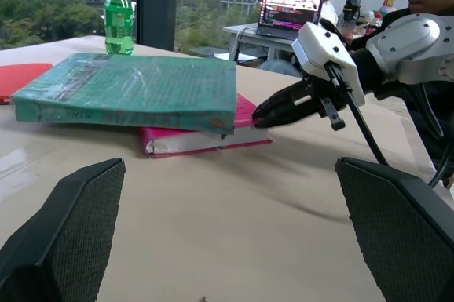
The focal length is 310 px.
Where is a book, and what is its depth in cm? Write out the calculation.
Pixel: (173, 92)
Edges: (28, 84), (236, 97)
Size in the image = √((236 - 28)² + (97 - 84)²) = 208 px
Real size ≈ 23.8 cm
Depth = focal length × real size / size in the image = 310 × 23.8 / 208 = 35.5 cm
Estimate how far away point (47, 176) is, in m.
0.27
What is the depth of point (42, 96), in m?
0.33
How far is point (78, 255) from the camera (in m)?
0.07
